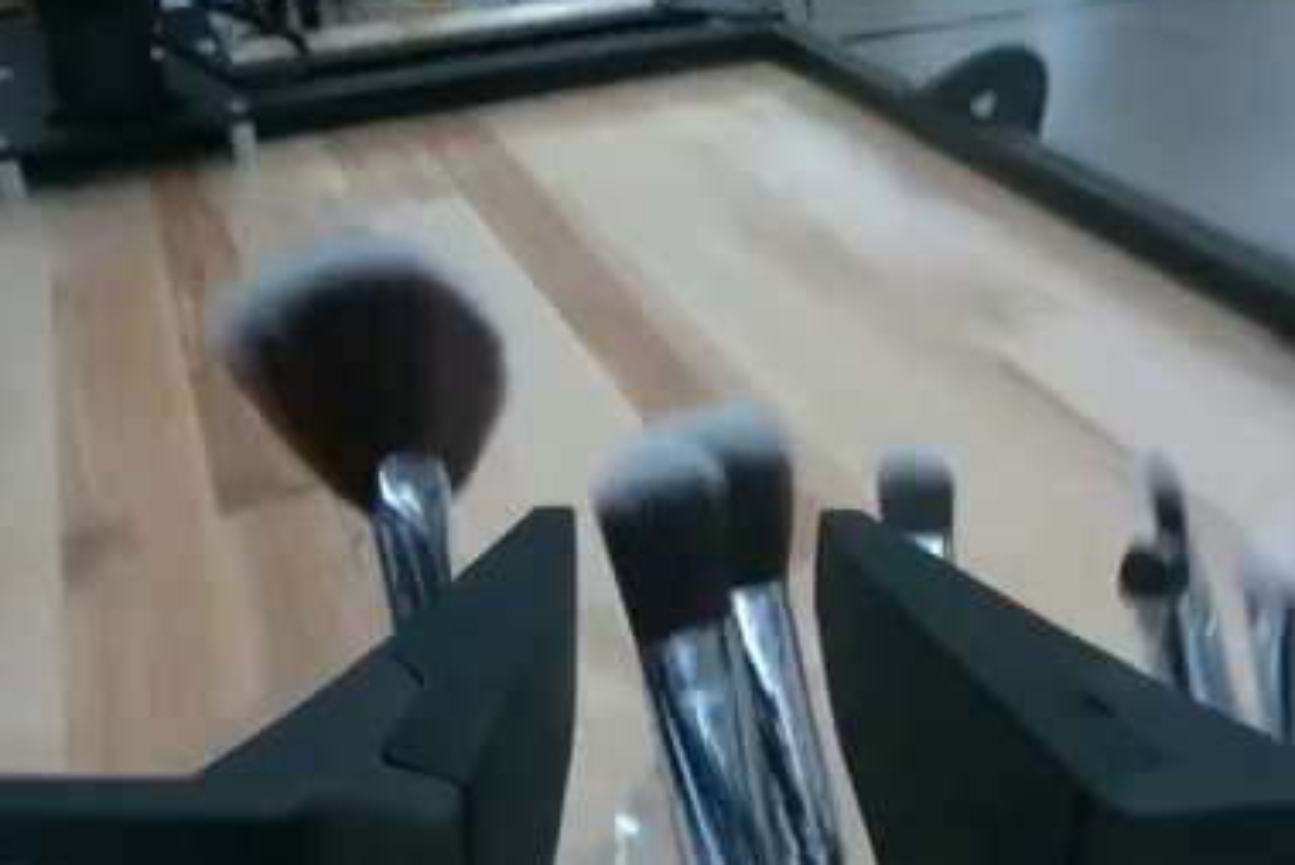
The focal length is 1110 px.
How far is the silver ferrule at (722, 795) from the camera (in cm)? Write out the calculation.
Real size ≈ 1.2 cm
Edge pixels: (673, 805), (763, 788)
Size in pixels = √((763 − 673)² + (805 − 788)²) = 92 px
Depth = focal length × real size / size in pixels = 1110 × 1.2 / 92 = 14.5 cm
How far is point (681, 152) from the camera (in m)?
0.546
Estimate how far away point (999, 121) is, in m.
0.548
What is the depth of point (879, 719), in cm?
8.7
